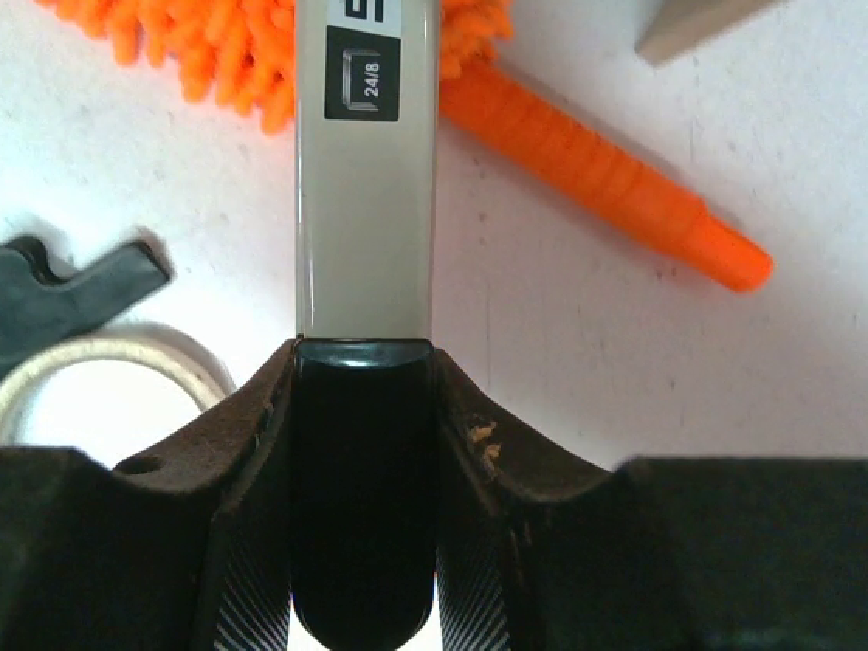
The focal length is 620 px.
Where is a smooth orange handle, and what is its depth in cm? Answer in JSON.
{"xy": [650, 208], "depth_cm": 21.3}
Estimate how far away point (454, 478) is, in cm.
10.3
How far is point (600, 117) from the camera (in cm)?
23.8
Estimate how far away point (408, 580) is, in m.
0.117
